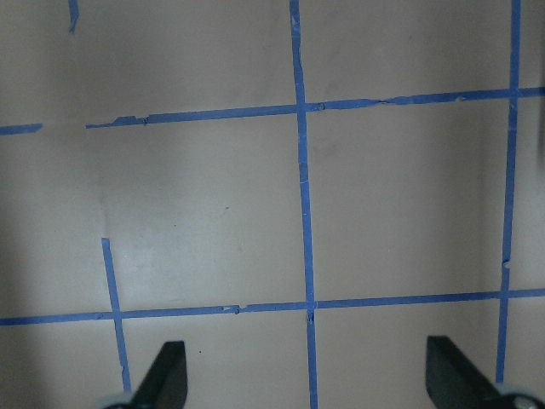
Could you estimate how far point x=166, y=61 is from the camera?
Approximately 17.4 inches.
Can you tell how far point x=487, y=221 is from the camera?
I'd say 18.3 inches.
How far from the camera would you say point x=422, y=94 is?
Estimated at 17.4 inches.
